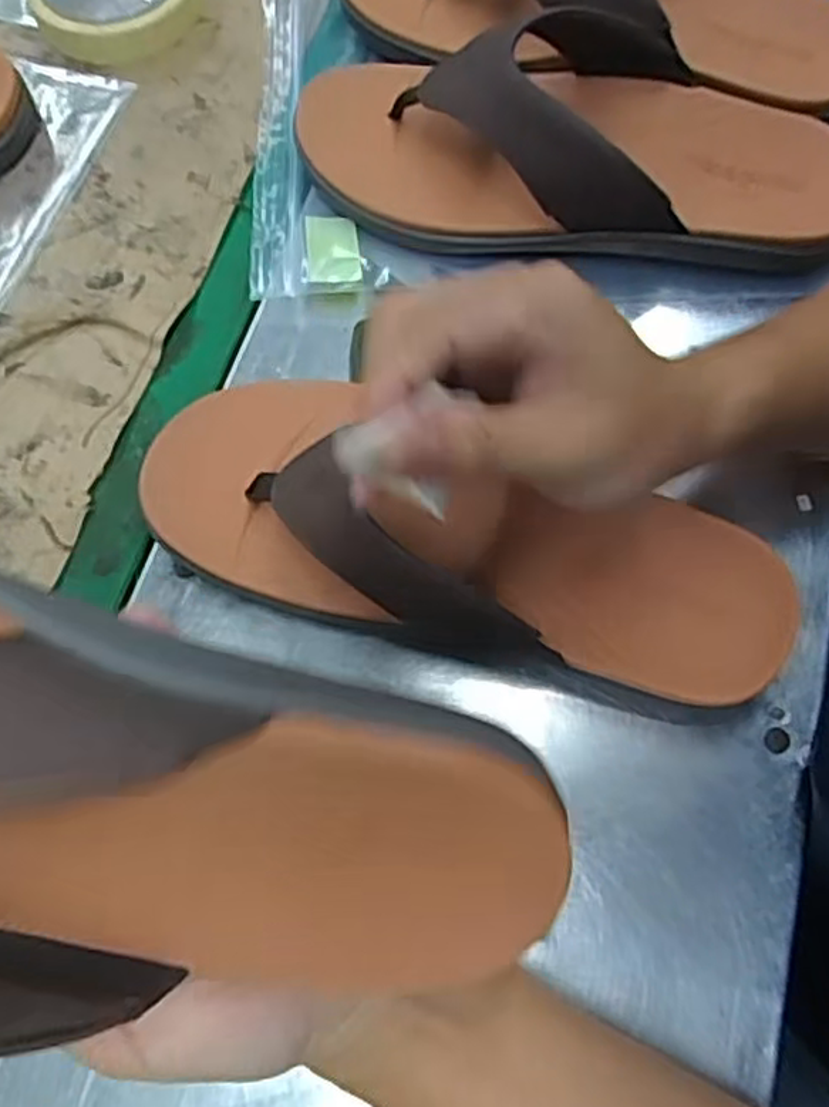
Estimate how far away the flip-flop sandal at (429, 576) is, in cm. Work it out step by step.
Opposite edges: (153, 439), (781, 667)
Physical span ≈ 27.1 cm
Span in pixels = √((781 - 153)² + (667 - 439)²) = 668 px
Focal length ≈ 850 px
Distance from the camera = focal length × physical span / span in pixels = 850 × 27.1 / 668 = 34.5 cm
